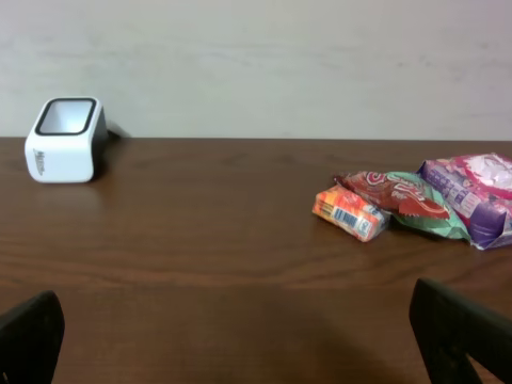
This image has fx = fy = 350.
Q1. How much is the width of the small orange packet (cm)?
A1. About 4.4 centimetres.

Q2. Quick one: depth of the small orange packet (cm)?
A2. About 38.7 centimetres.

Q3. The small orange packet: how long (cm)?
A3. About 7.8 centimetres.

